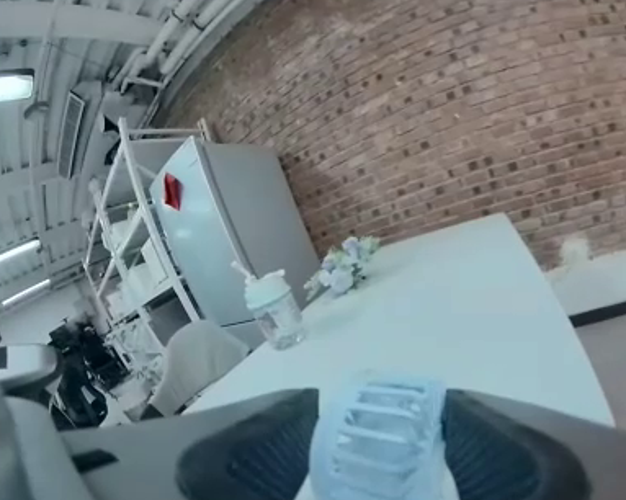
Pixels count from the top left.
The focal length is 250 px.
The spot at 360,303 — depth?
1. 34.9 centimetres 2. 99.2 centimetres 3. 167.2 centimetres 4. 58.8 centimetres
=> 4
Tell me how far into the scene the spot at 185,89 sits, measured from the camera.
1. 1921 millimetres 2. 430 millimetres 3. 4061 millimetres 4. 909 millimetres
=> 1
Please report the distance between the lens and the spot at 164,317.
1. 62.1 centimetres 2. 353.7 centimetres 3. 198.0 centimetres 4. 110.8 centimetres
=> 3
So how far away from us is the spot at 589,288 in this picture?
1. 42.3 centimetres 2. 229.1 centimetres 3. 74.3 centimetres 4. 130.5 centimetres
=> 3
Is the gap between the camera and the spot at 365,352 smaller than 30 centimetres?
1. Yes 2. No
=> 2
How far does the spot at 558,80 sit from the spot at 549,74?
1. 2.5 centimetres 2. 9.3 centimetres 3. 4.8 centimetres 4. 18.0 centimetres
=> 3
